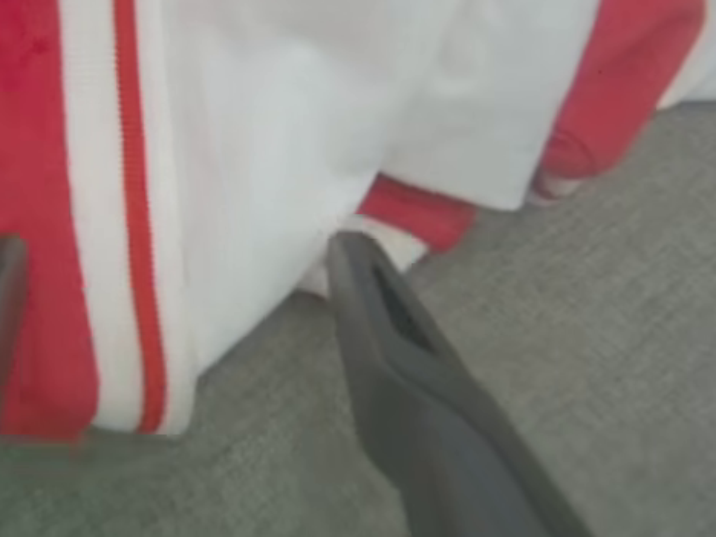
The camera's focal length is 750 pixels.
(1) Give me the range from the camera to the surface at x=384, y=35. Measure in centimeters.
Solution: 11.0 centimeters
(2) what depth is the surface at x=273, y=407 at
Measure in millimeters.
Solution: 119 millimeters
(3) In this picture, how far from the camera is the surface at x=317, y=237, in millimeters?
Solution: 117 millimeters
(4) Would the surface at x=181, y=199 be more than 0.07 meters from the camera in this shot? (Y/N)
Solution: Y
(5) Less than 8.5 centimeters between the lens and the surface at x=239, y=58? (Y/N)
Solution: N
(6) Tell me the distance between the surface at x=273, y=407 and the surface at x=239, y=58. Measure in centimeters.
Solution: 5.5 centimeters
